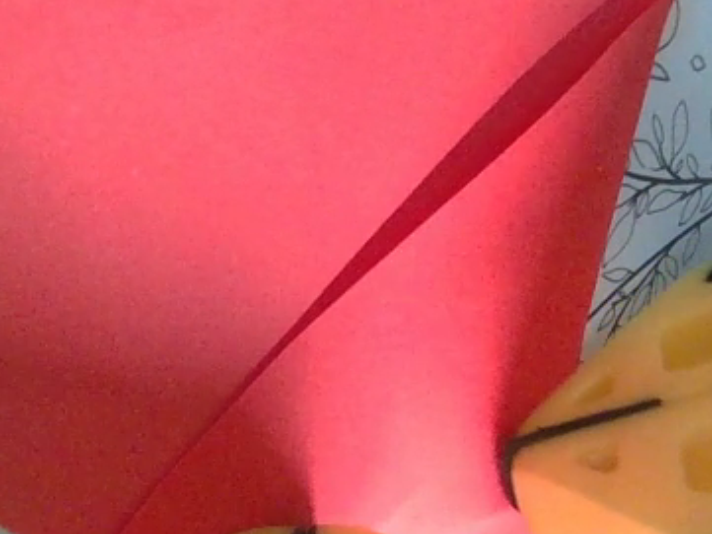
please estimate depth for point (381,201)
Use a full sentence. Looking through the camera, point (381,201) is about 8.6 cm away.
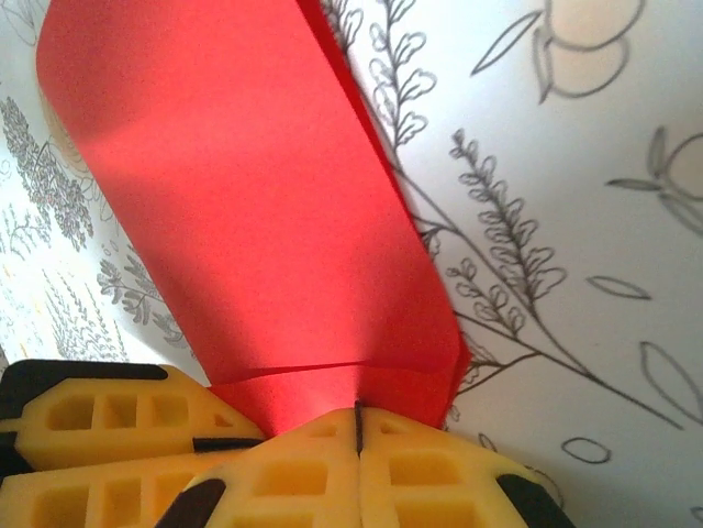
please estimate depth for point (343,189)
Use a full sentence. Looking through the camera, point (343,189) is about 7.4 cm away.
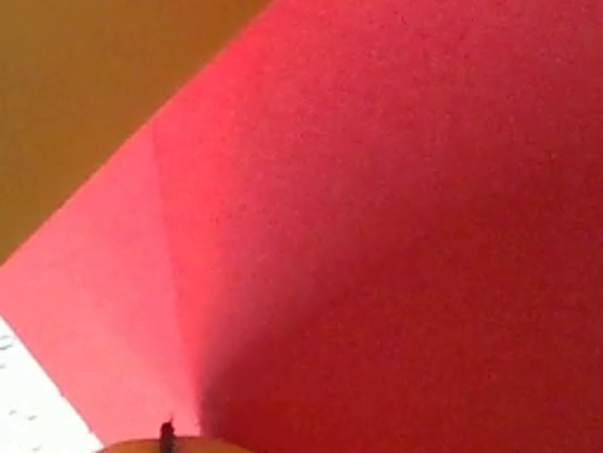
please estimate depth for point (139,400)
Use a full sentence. Looking through the camera, point (139,400) is about 11.0 cm away.
